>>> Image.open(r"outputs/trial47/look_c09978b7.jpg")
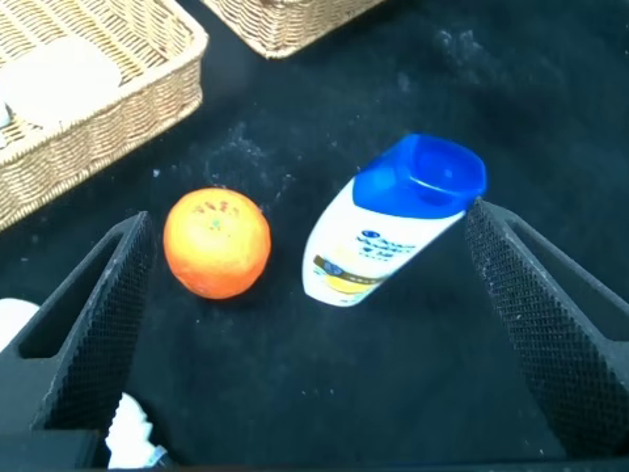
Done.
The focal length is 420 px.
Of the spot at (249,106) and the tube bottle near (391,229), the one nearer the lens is the tube bottle near (391,229).
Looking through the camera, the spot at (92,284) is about 9.1 cm away.
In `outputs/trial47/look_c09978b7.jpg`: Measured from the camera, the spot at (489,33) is 53.6 cm away.
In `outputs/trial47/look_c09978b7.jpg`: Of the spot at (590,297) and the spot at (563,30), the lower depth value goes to the spot at (590,297).
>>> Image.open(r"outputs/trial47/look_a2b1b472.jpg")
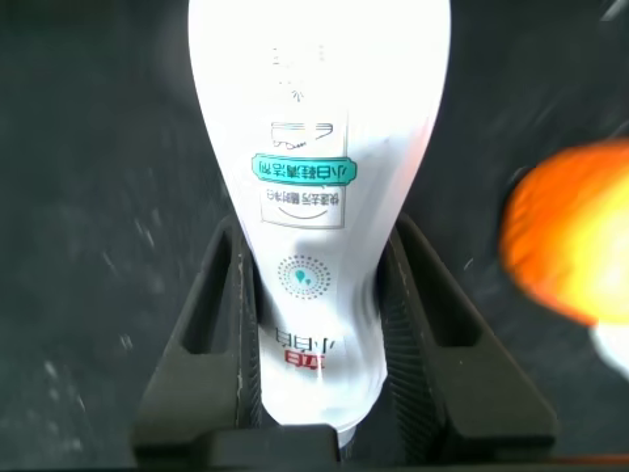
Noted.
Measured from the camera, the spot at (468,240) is 22.4 cm away.
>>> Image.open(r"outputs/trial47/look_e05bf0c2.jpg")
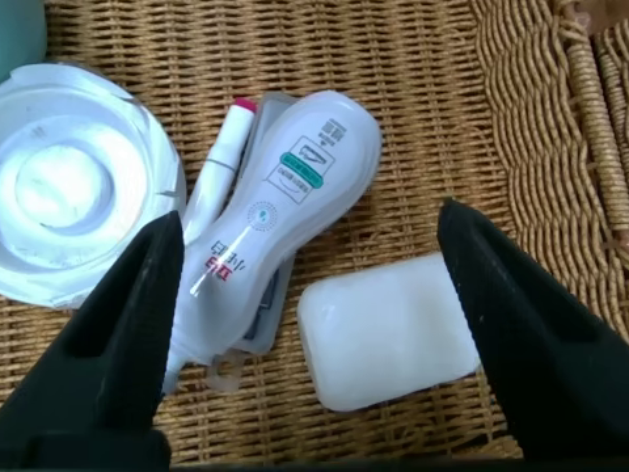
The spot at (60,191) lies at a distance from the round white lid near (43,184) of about 0.9 cm.
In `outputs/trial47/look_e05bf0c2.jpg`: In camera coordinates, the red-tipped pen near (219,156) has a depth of 20.1 cm.
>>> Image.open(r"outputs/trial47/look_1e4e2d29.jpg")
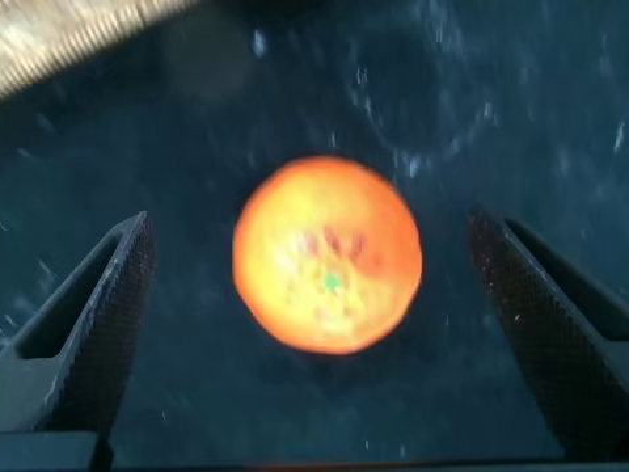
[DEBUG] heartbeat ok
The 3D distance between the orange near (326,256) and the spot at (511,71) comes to 14.3 cm.
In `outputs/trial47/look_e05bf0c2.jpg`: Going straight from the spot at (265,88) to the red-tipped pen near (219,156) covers 5.6 cm.
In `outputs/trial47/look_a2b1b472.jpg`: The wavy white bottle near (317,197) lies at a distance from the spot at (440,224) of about 15.1 cm.
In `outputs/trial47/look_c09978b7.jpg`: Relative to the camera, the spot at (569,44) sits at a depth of 56.4 cm.
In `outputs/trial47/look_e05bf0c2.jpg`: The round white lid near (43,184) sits 17.5 cm from the camera.
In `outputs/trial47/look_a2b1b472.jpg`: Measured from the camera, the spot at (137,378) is 22.1 cm away.
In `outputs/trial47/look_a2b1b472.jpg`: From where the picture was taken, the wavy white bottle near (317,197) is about 8.1 cm away.
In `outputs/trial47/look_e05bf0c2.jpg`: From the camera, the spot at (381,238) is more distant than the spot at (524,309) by 14.8 cm.
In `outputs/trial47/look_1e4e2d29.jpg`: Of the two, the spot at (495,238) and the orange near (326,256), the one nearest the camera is the spot at (495,238).
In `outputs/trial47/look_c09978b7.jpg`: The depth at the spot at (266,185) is 36.3 cm.
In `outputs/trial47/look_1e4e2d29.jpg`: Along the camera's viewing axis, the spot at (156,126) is 18.7 cm out.
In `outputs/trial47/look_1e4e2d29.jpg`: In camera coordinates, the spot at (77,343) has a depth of 7.2 cm.
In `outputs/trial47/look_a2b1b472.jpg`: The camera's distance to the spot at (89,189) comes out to 18.8 cm.
